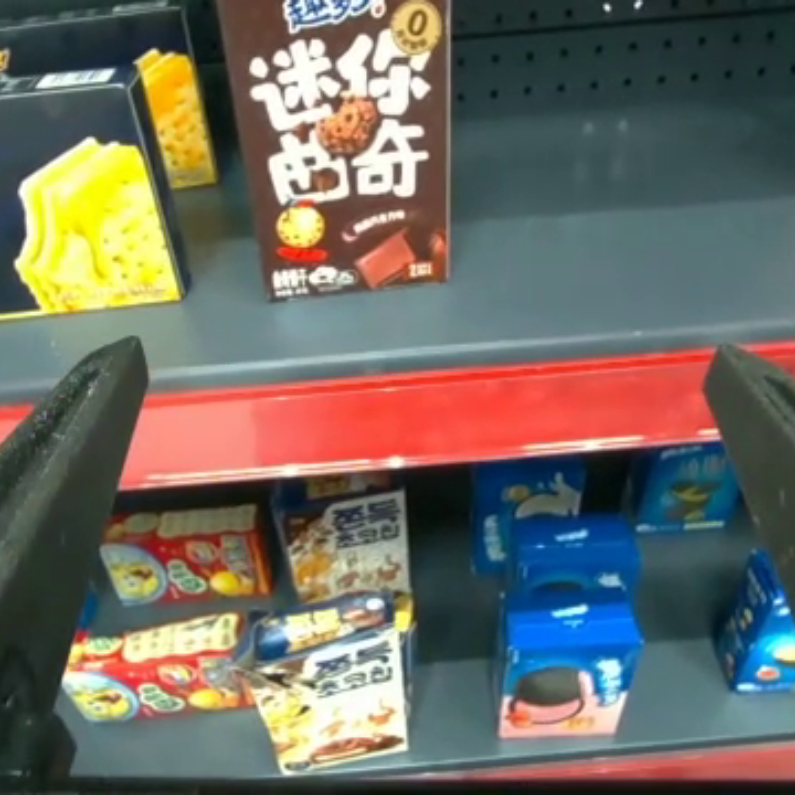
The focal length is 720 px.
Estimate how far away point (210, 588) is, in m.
0.663
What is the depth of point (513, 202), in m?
0.406
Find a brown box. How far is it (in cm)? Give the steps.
Location: (336, 65)
Edge pixels: (240, 150), (448, 145)
Size in the image = sqrt((448 - 240)**2 + (150 - 145)**2) = 208 px
Actual size ~ 8.6 cm
Distance = focal length * actual size / size in the image = 720 * 8.6 / 208 = 29.8 cm
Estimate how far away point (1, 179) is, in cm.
29.6
